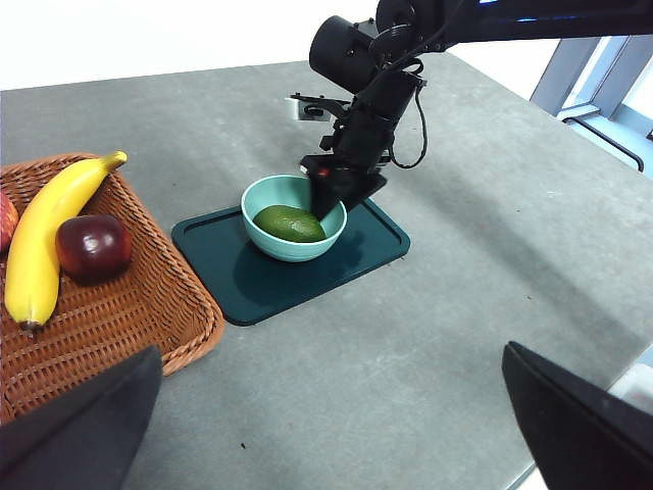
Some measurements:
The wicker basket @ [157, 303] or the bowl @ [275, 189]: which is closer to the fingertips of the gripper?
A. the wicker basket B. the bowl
A.
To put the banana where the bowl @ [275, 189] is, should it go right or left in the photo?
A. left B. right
B.
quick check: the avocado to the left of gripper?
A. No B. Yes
B.
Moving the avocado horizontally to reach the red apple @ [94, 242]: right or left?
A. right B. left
B.
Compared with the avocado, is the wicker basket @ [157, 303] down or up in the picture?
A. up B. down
B.
